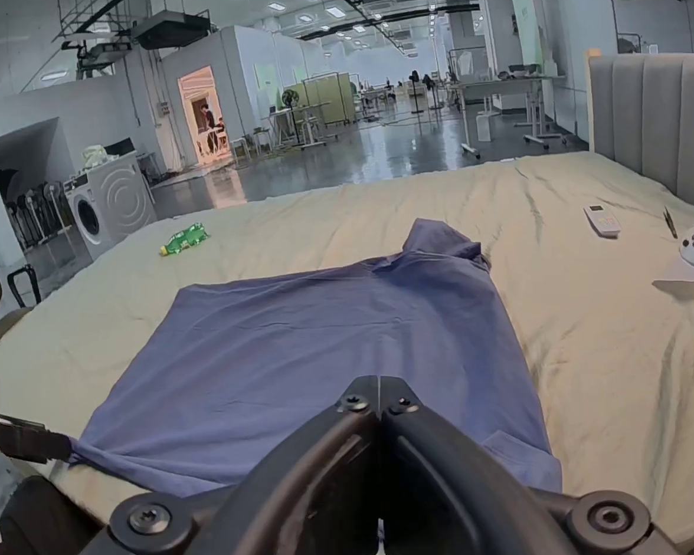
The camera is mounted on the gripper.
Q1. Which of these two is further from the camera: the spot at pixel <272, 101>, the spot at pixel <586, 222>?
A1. That would be the spot at pixel <272, 101>.

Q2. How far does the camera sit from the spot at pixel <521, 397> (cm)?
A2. It's roughly 30 centimeters from the lens.

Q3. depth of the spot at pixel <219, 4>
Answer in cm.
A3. Approximately 551 centimeters.

